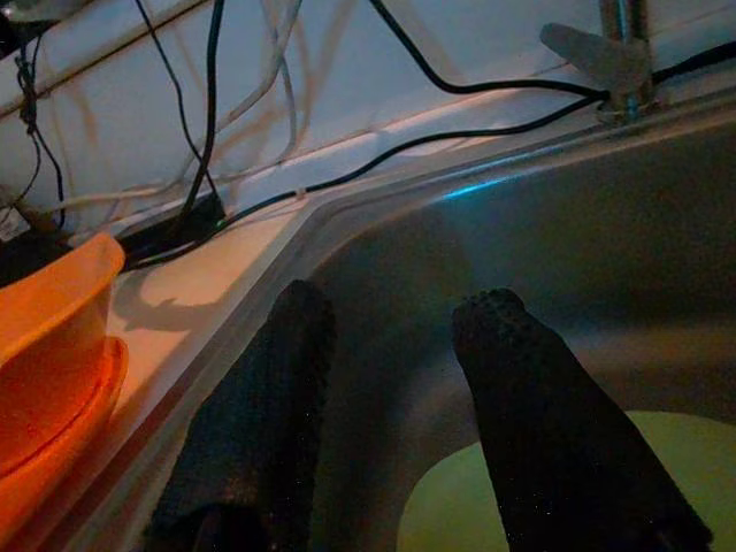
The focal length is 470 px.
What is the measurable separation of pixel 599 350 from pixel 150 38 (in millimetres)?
476

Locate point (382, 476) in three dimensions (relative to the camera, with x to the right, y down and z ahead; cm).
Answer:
(0.9, 14.2, 31.2)

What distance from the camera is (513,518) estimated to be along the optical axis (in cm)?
6.7

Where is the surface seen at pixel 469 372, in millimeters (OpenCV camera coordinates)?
(19, 20, 88)

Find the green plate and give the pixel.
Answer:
(688,457)

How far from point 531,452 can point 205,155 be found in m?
0.403

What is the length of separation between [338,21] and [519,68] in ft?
0.498

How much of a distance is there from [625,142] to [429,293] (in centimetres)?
17.0

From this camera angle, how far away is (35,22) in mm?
444

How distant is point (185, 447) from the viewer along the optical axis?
62mm

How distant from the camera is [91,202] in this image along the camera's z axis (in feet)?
1.841

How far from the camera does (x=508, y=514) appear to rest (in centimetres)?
6.9

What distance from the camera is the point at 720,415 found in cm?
29.4

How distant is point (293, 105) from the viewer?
1.416 ft

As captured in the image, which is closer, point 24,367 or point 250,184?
point 24,367

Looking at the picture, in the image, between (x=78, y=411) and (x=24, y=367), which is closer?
(x=24, y=367)

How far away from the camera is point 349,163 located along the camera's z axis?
446 mm

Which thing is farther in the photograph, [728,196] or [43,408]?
[728,196]
